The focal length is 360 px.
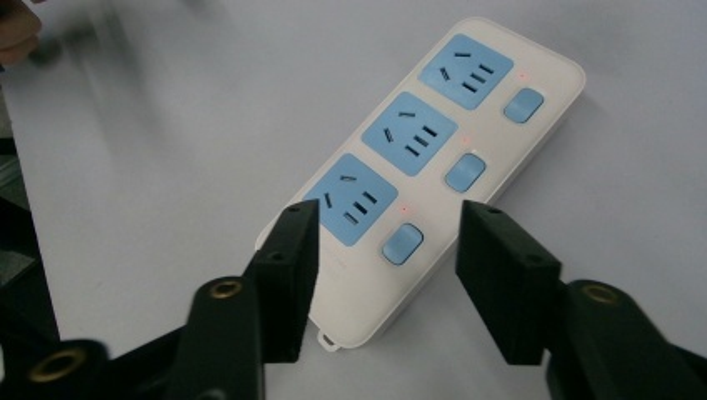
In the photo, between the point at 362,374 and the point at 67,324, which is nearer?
the point at 362,374

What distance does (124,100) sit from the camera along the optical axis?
0.264m

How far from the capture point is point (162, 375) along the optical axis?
0.066 metres

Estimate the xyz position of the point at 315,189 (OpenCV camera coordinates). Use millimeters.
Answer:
(-17, -5, 172)

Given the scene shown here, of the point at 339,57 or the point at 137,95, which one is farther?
the point at 137,95

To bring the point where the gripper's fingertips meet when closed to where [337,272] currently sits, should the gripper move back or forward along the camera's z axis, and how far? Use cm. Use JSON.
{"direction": "forward", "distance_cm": 4.5}

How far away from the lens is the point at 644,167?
0.564ft

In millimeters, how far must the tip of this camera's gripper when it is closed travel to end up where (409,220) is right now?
48

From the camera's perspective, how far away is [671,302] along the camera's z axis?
0.152 m

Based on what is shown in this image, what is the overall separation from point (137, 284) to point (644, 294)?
25.8cm

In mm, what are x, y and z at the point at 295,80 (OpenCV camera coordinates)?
(-37, -77, 234)

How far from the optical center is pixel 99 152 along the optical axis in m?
0.253

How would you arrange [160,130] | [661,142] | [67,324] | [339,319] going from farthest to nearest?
[160,130], [67,324], [661,142], [339,319]

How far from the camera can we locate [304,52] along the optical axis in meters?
0.240

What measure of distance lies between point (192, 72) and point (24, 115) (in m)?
0.148

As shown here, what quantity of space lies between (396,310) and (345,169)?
6.8 centimetres

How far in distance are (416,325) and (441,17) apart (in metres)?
0.184

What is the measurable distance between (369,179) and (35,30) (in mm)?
292

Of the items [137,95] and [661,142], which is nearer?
[661,142]

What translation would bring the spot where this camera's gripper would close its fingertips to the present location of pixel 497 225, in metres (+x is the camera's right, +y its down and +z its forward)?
(0.027, 0.000, -0.023)

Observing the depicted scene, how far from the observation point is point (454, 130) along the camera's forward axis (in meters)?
0.166

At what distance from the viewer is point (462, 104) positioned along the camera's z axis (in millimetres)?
170

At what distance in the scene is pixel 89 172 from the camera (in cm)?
24.9

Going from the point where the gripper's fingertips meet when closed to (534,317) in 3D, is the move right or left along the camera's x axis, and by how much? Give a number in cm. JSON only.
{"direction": "right", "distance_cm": 2.9}

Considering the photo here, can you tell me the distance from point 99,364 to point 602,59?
244mm

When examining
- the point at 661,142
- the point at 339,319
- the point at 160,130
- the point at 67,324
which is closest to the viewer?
the point at 339,319

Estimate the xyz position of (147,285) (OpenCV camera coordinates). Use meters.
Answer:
(-0.119, 0.050, 0.210)
